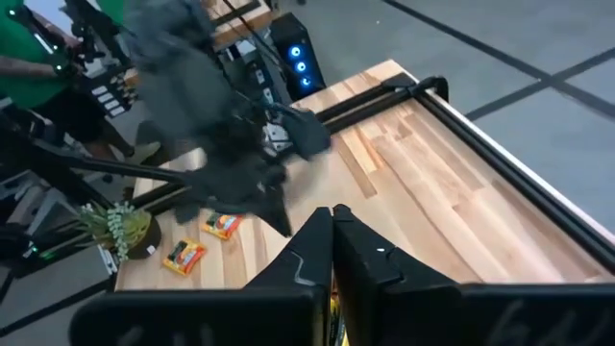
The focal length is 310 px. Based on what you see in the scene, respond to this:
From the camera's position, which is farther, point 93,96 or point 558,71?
point 558,71

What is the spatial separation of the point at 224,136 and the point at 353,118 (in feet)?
1.54

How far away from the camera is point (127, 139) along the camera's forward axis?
2.66 metres

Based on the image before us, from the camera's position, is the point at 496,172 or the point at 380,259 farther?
the point at 496,172

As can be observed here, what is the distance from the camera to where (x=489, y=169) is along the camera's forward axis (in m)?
0.52

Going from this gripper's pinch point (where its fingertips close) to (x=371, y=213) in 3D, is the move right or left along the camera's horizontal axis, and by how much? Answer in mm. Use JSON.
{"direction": "right", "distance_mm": 101}

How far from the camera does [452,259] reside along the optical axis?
0.44m

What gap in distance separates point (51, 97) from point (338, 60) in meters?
2.06

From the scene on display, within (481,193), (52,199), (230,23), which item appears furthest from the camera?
(52,199)

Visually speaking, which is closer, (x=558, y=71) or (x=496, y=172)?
(x=496, y=172)

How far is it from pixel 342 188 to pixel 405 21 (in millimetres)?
2752

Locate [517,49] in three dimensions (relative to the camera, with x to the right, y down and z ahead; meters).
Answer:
(1.406, -0.803, 2.053)

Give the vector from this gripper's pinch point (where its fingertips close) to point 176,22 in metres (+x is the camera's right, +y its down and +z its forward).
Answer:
(-0.130, -0.154, 0.176)

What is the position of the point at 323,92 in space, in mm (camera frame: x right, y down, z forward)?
(46, -206, 830)

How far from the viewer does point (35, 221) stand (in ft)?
7.80

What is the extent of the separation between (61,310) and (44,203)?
1160mm

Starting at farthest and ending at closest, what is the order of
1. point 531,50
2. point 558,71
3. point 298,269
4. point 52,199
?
point 52,199 > point 531,50 > point 558,71 > point 298,269

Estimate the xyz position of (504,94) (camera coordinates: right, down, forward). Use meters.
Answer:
(1.165, -0.445, 1.820)

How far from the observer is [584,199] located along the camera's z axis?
127.6cm

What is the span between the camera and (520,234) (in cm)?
43.2

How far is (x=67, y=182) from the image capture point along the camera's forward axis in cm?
59.3

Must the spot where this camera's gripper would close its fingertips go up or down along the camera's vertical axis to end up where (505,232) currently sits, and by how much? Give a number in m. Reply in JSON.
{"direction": "down", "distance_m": 0.069}

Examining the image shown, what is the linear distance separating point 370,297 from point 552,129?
1.94 meters

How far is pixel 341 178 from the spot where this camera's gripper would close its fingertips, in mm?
505

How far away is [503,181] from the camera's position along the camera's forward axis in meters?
0.49

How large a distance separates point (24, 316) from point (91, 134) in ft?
3.76

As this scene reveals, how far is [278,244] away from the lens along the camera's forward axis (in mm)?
554
